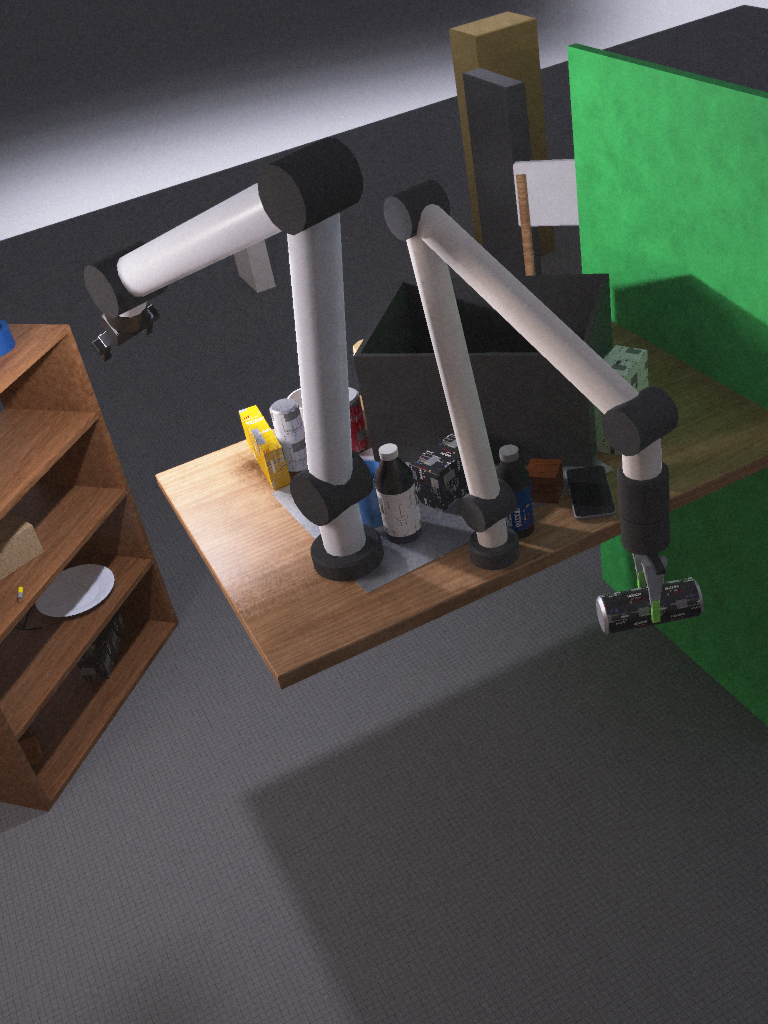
A string stretched from the can at (x=639, y=606) to the bottle at (x=397, y=497) would measure 0.47 m.
A string stretched from the box at (x=440, y=475) to the point at (x=173, y=692) would measure 1.25 m.
A string stretched from the point at (x=524, y=342) to the point at (x=312, y=551) would measure 0.65 m.
A string stretched from the point at (x=221, y=257) to the point at (x=525, y=692) would measure 1.42 m.
A string stretched from the point at (x=253, y=412) to the point at (x=43, y=303) would measure 3.26 m.
The box at (x=440, y=475) lies at roughly 1.84 m from the camera.
Comparing how far the bottle at (x=397, y=497) and the can at (x=639, y=606) are from the camera, the farther is the bottle.
